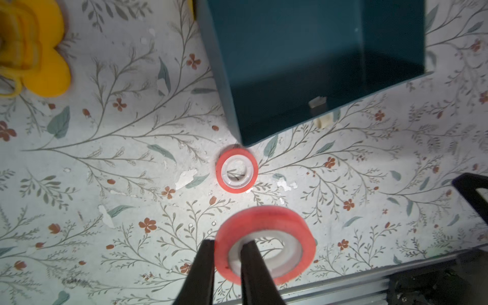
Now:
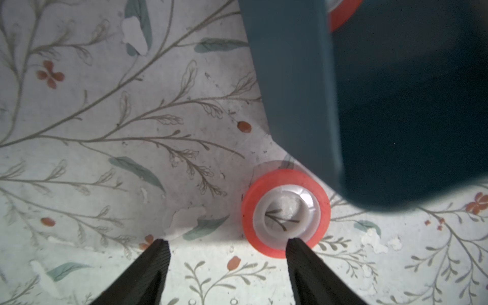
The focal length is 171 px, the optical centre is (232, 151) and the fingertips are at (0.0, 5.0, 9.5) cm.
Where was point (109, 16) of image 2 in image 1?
[150, 78]
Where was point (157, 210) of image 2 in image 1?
[171, 172]
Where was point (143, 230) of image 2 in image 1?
[164, 184]
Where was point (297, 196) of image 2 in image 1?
[243, 162]
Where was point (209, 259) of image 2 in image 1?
[199, 199]
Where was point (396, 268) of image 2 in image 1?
[296, 199]
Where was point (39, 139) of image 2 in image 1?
[110, 136]
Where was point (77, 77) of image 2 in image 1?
[133, 105]
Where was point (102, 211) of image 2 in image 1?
[141, 174]
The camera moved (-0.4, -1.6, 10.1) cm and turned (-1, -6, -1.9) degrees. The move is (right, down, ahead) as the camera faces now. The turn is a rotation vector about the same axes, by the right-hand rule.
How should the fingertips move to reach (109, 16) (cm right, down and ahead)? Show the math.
Same point in image 1: (150, 78)
Lens distortion: small
Without the rotation = (150, 78) rotated by (1, 6, 1.9) degrees = (173, 75)
Disparity in x = 173 − 109 = 64 px
Pixels from centre = 173 − 232 = -59 px
Depth = (focal length × move right − pixels from centre × move ahead) / disparity = (171 × (-0.4) − (-59) × 10.1) / 64 = (-68.4 − (-595.9)) / 64 = 527.5 / 64 = 8.2 cm
Right of the camera ≈ -5.9 cm
Down from the camera ≈ -6.1 cm
Offset = (right, down, depth) − fingertips = (-5.9, -6.1, 8.2) − (0.0, 5.0, 9.5) = (-5.9, -11.1, -1.3) cm
Between the fingers? no
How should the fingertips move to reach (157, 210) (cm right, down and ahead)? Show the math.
Same point in image 1: (171, 172)
Lens distortion: small
Without the rotation = (171, 172) rotated by (1, 6, 1.9) degrees = (190, 167)
Disparity in y = 167 − 210 = -43 px
Pixels from centre = 167 − 151 = 16 px
Depth = (focal length × move down − pixels from centre × move ahead) / disparity = (171 × (-1.6) − 16 × 10.1) / (-43) = (-273.6 − 161.6) / (-43) = -435.2 / (-43) = 10.1 cm
Right of the camera ≈ -4.4 cm
Down from the camera ≈ 3.3 cm
Offset = (right, down, depth) − fingertips = (-4.4, 3.3, 10.1) − (0.0, 5.0, 9.5) = (-4.4, -1.7, 0.6) cm
Between the fingers? maybe
